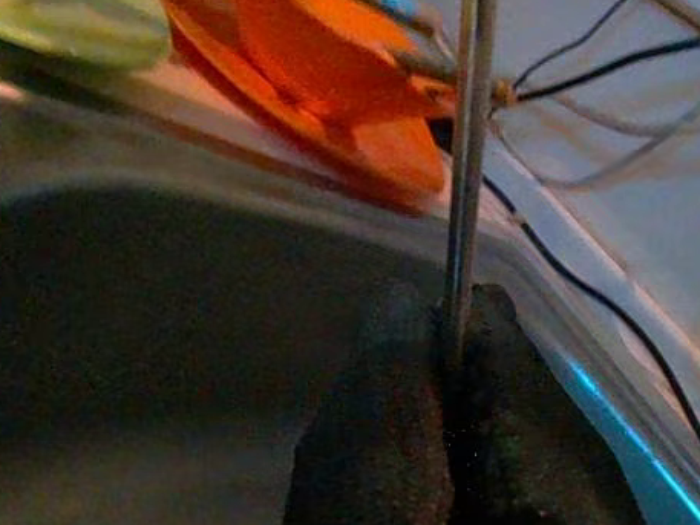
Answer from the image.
[request] Of the point at (653, 309) and the point at (527, 208), is the latter farther from the camera?
Options: No | Yes
[reply] Yes
[request] Of the point at (354, 371) and the point at (307, 132), is the latter farther from the camera?
Options: Yes | No
[reply] Yes
[request] Of the point at (656, 466) and the point at (26, 248), is the latter farther from the camera?
Options: No | Yes
[reply] No
[request] Can you measure the point at (325, 257) to the point at (527, 208)?
Options: 37.0 cm | 25.5 cm | 53.7 cm
[reply] 25.5 cm
[request] Please tell me the depth of the point at (325, 257) as seen from the camera.
Options: 14.0 cm | 29.7 cm | 20.4 cm
[reply] 29.7 cm
